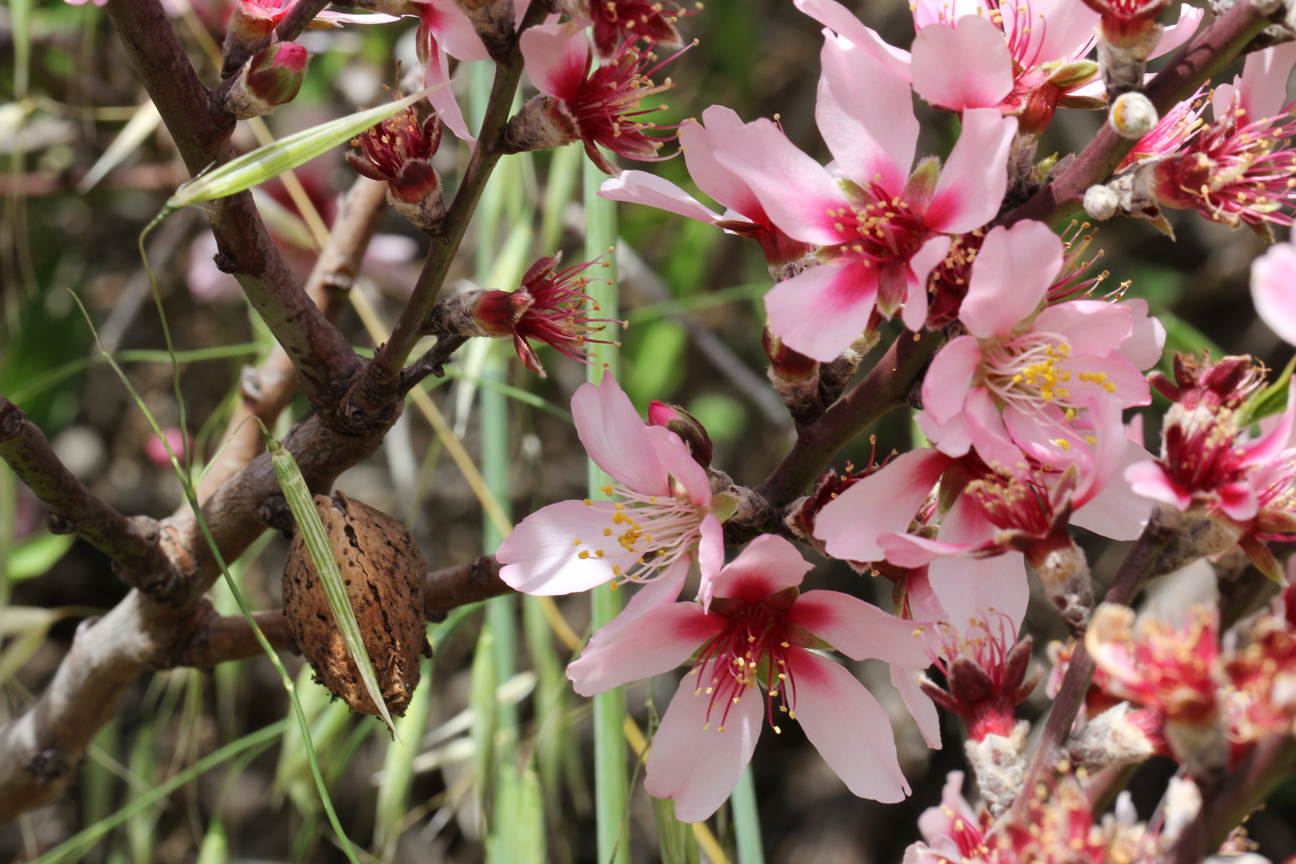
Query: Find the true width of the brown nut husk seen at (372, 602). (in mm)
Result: 18 mm.
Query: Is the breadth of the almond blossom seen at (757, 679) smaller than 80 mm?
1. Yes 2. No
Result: 1
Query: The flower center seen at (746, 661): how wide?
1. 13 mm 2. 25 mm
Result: 1
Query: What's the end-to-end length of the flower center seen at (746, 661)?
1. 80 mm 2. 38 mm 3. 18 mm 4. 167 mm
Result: 3
